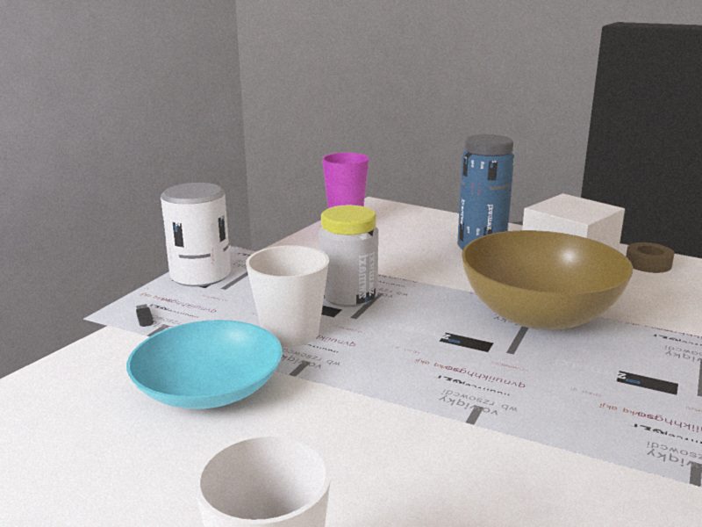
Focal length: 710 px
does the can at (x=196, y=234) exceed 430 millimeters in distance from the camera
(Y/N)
Y

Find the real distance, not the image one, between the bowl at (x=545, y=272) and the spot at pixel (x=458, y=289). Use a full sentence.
The spot at pixel (x=458, y=289) lies at a distance from the bowl at (x=545, y=272) of about 103 millimeters.

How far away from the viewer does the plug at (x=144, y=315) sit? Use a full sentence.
In this image, the depth of the plug at (x=144, y=315) is roughly 768 millimeters.

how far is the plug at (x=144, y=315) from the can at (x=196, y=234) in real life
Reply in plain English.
Straight-line distance, the can at (x=196, y=234) to the plug at (x=144, y=315): 115 millimeters.

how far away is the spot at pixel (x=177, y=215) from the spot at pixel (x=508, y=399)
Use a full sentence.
The distance separating the spot at pixel (x=508, y=399) and the spot at pixel (x=177, y=215) is roughly 424 millimeters.

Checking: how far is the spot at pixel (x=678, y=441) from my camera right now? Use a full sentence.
The distance between the lens and the spot at pixel (x=678, y=441) is 575 millimeters.

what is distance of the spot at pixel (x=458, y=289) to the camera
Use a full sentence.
In this image, the depth of the spot at pixel (x=458, y=289) is roughly 844 millimeters.

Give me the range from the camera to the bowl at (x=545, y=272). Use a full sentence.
From the lens, the bowl at (x=545, y=272) is about 833 millimeters away.

